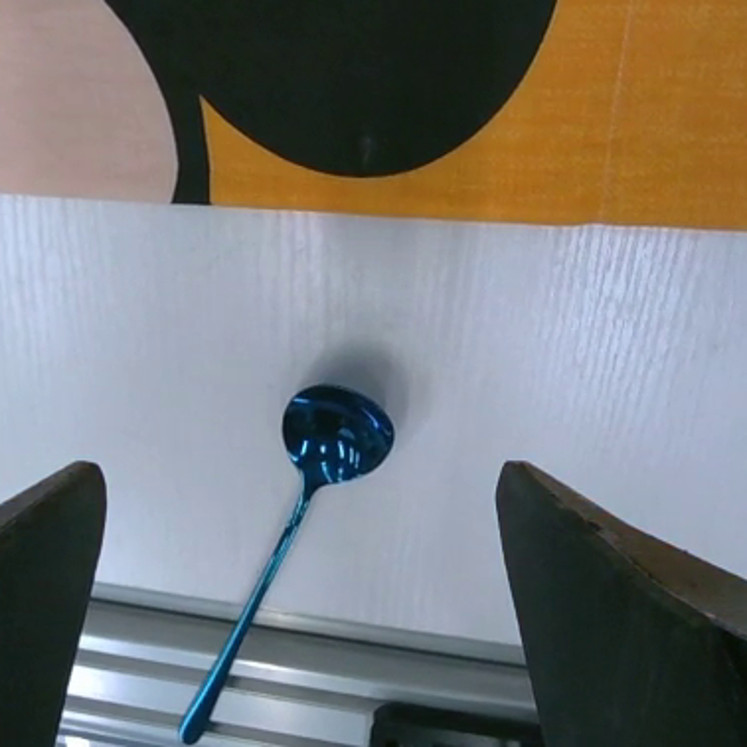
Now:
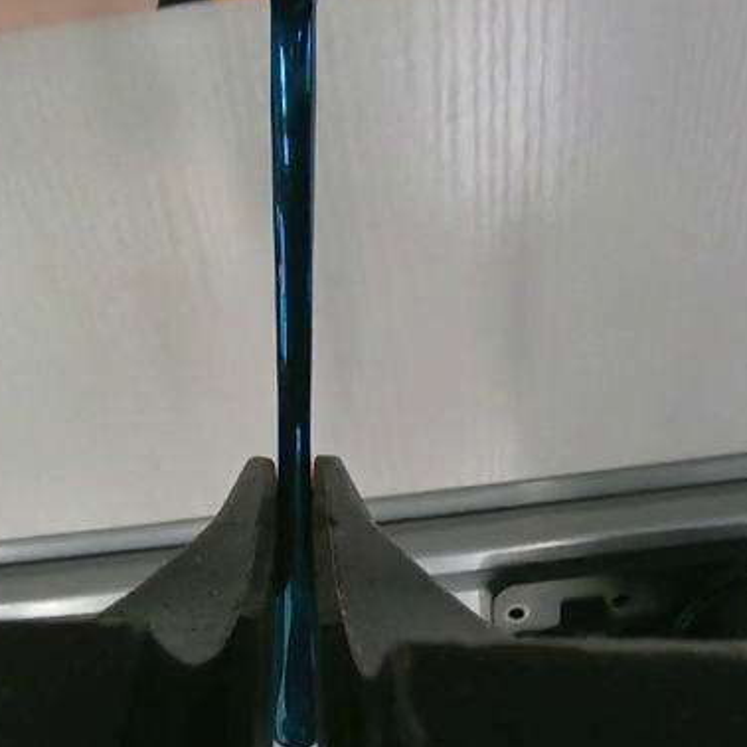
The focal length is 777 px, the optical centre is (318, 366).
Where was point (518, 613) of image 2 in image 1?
[394, 746]
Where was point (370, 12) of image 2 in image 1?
[331, 239]
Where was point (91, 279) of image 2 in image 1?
[89, 385]
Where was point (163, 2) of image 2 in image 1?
[175, 201]
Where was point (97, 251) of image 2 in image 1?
[97, 365]
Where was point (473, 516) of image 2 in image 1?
[369, 648]
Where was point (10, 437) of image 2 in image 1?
[6, 486]
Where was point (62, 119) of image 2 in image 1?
[88, 266]
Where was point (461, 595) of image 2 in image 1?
[347, 713]
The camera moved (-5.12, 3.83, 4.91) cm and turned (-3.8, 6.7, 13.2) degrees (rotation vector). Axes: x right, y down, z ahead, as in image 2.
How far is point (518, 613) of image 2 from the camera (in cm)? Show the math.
In image 1: (394, 746)
Lens distortion: small
With the camera's turn undone = (394, 746) rotated by (3.8, -6.7, -13.2) degrees = (378, 665)
Shift in x = 378 - 518 = -140 px
Pixels from centre = 378 - 318 = 60 px
Depth = (focal length · move right - pixels from centre · move ahead) / shift = (777 · (-5.12) - 60 · 4.91) / (-140) = (-3978.24 - 294.6) / (-140) = -4272.84 / (-140) = 30.5 cm
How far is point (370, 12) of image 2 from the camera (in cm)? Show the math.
In image 1: (331, 239)
Lens distortion: small
With the camera's turn undone = (331, 239) rotated by (3.8, -6.7, -13.2) degrees = (204, 196)
Shift in y = 196 - 12 = 184 px
Pixels from centre = 196 - 366 = -170 px
Depth = (focal length · move down - pixels from centre · move ahead) / shift = (777 · 3.83 - (-170) · 4.91) / 184 = (2975.91 - (-834.7)) / 184 = 3810.61 / 184 = 20.7 cm
